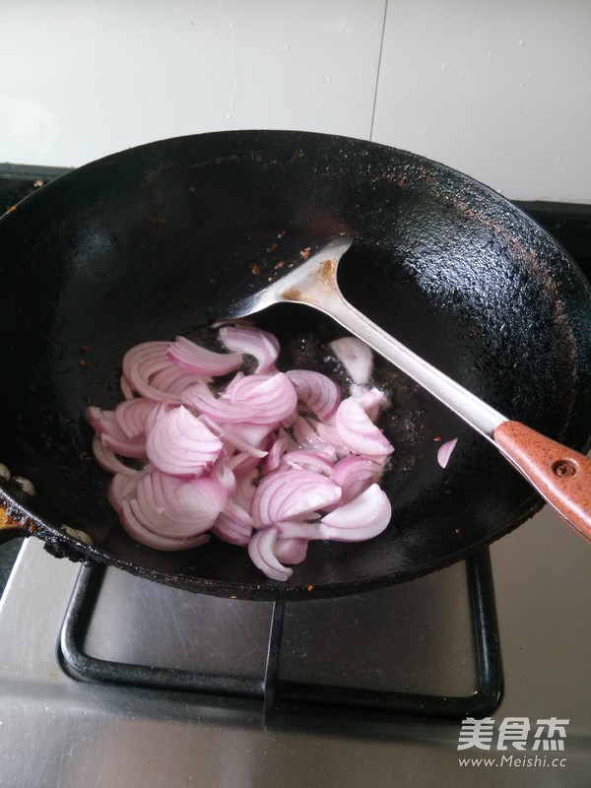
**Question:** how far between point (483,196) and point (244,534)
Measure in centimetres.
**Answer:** 24.7 centimetres or so.

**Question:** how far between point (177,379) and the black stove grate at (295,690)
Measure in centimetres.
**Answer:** 19.8 centimetres or so.

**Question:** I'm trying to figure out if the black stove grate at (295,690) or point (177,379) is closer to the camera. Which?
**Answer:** The black stove grate at (295,690), by the look of it.

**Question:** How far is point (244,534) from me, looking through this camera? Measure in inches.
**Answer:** Approximately 18.4 inches.

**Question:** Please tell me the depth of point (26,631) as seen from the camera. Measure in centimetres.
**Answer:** I'd estimate 48.5 centimetres.

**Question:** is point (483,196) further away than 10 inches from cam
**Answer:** yep

